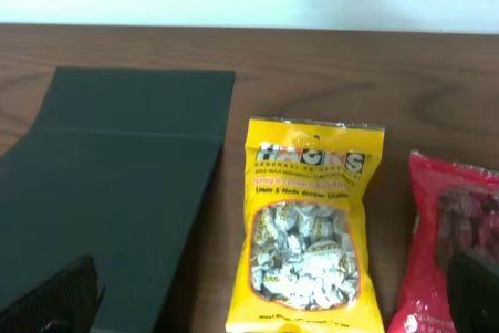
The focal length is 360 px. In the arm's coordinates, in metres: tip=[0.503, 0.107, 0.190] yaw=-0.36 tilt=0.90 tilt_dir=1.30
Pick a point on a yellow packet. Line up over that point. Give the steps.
Yellow packet: pixel (303, 291)
Where the gripper would land: (294, 311)
Gap right in the picture ≈ 0.007 m
Gap up in the picture ≈ 0.012 m
Picture right, in the arm's axes = (cos(yaw), sin(yaw)) = (cos(-0.36), sin(-0.36)) = (0.936, -0.352)
Picture up, in the arm's axes = (-sin(yaw), cos(yaw)) = (0.352, 0.936)
Move = gap right × picture right + gap up × picture up = 0.007 × (0.936, -0.352) + 0.012 × (0.352, 0.936) = (0.011, 0.009) m
Target = tip + move = (0.503, 0.107) + (0.011, 0.009) = (0.514, 0.116) m
Distance to move = √(0.011² + 0.009²) = 0.014 m
Lined up before the move (within 0.02 m)? 0.014 < 0.02, so yes
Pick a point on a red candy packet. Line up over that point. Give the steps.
Red candy packet: pixel (487, 210)
Where the gripper would land: (294, 311)
Gap right in the picture ≈ 0.143 m
Gap up in the picture ≈ 0.066 m
Picture right, in the arm's axes = (cos(yaw), sin(yaw)) = (cos(-0.36), sin(-0.36)) = (0.936, -0.352)
Picture up, in the arm's axes = (-sin(yaw), cos(yaw)) = (0.352, 0.936)
Move = gap right × picture right + gap up × picture up = 0.143 × (0.936, -0.352) + 0.066 × (0.352, 0.936) = (0.157, 0.011) m
Target = tip + move = (0.503, 0.107) + (0.157, 0.011) = (0.660, 0.118) m
Distance to move = √(0.157² + 0.011²) = 0.157 m
Lined up before the move (within 0.02 m)? 0.157 ≥ 0.02, so no
